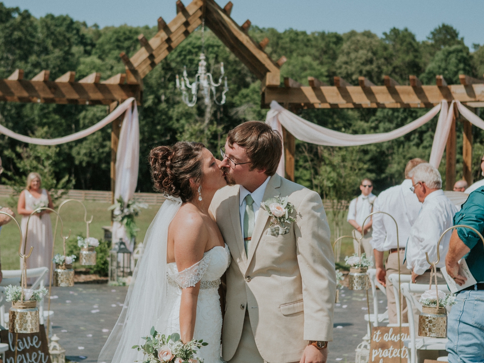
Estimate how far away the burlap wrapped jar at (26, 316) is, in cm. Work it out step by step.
Opposite edges: (24, 301), (24, 333)
True span ≈ 20.2 cm
Span in the image = 333 − 301 = 32 px
Focal length ≈ 650 px
Distance = focal length × true span ÷ span in the image = 650 × 20.2 ÷ 32 = 410.3 cm
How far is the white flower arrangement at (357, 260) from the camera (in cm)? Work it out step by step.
Opposite edges: (345, 264), (369, 259)
True span ≈ 21.8 cm
Span in the image = √((369 − 345)² + (264 − 259)²) = 25 px
Distance = focal length × true span ÷ span in the image = 650 × 21.8 ÷ 25 = 566.8 cm
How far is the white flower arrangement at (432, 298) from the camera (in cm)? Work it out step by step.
Opposite edges: (420, 297), (454, 301)
True span ≈ 20.8 cm
Span in the image = √((454 − 420)² + (301 − 297)²) = 34 px
Distance = focal length × true span ÷ span in the image = 650 × 20.8 ÷ 34 = 397.6 cm
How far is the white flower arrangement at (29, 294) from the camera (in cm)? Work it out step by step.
Opposite edges: (4, 293), (47, 293)
True span ≈ 26.9 cm
Span in the image = 47 − 4 = 43 px
Distance = focal length × true span ÷ span in the image = 650 × 26.9 ÷ 43 = 406.6 cm
